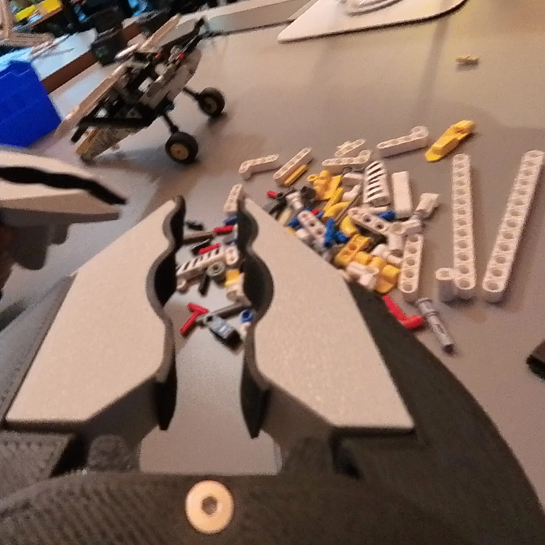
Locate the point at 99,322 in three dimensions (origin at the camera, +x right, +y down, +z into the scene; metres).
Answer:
(-0.036, 0.010, 0.078)

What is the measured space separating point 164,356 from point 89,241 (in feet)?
0.95

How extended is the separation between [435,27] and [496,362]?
36.5cm

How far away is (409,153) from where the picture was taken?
0.917 ft

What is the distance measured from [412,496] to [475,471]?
0.036 feet

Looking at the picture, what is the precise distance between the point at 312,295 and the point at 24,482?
64mm

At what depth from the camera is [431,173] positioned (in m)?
0.26

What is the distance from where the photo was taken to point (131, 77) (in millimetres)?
338

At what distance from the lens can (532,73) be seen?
30.0 centimetres

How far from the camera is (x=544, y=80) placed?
29.0cm

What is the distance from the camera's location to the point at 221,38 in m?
0.63

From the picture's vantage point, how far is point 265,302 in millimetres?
102

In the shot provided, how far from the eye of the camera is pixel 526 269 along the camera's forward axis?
0.20 m

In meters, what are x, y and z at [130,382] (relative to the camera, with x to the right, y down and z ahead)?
(-0.026, 0.019, 0.068)

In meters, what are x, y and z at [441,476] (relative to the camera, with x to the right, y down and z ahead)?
(0.023, 0.029, 0.065)

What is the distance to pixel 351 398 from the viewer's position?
0.07 m

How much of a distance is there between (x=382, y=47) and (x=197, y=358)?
1.231 ft
